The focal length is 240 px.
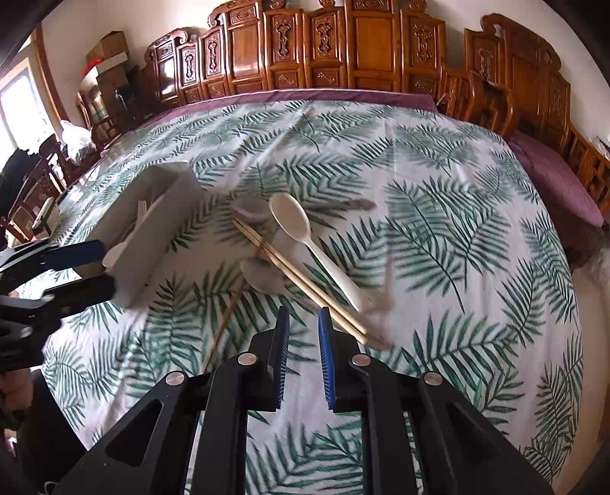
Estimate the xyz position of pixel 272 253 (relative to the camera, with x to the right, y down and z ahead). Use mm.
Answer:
(-31, -3, 232)

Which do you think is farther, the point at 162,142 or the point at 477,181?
the point at 162,142

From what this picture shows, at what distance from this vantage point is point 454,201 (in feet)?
0.822

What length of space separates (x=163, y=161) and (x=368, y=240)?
466 millimetres

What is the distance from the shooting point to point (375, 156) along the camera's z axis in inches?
12.66

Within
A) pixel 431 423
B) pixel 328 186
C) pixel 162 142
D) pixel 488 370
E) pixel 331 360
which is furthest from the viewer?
pixel 162 142

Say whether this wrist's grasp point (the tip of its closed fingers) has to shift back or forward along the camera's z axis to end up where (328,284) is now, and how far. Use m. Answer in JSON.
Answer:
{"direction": "forward", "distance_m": 0.079}

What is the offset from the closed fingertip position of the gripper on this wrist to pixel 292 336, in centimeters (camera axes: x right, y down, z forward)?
(-1.0, 2.8, 5.5)

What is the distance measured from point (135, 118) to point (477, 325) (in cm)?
211.7

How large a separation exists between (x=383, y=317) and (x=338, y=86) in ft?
3.896

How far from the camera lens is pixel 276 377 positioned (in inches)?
2.87

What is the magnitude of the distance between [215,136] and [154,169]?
0.638 feet

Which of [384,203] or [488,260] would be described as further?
[384,203]

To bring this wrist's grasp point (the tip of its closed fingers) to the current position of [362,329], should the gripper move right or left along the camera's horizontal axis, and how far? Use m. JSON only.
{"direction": "right", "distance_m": 0.045}

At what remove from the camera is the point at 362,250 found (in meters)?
0.225

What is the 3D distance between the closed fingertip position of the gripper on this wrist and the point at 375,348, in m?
0.077

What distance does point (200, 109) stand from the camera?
1022 mm

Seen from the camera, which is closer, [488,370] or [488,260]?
[488,370]

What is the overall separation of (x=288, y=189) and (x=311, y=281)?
14.0 cm

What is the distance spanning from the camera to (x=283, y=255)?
23.3 cm

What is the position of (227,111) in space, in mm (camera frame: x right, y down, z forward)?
(-215, -413, 550)

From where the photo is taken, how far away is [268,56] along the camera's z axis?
91.1 cm

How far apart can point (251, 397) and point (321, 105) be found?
1.927ft

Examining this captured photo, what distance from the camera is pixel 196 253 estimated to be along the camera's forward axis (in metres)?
0.249

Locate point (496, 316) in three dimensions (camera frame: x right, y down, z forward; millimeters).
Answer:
(183, 57, 162)

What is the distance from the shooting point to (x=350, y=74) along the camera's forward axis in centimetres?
87.6

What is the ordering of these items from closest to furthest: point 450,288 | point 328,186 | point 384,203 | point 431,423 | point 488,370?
point 431,423, point 488,370, point 450,288, point 384,203, point 328,186
